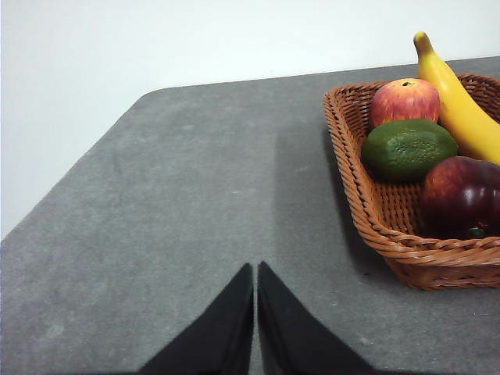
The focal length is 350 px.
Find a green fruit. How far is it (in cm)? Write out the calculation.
Location: (400, 150)
Opposite edges: (409, 119), (409, 181)
Apparent size = 181 - 119 = 62 px
Actual size: about 5.6 cm
Distance from the camera = focal length * actual size / apparent size = 350 * 5.6 / 62 = 31.6 cm
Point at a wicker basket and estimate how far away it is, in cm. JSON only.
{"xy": [387, 234], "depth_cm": 20.8}
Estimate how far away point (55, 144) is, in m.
0.782
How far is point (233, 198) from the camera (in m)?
0.363
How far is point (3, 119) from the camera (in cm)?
75.0
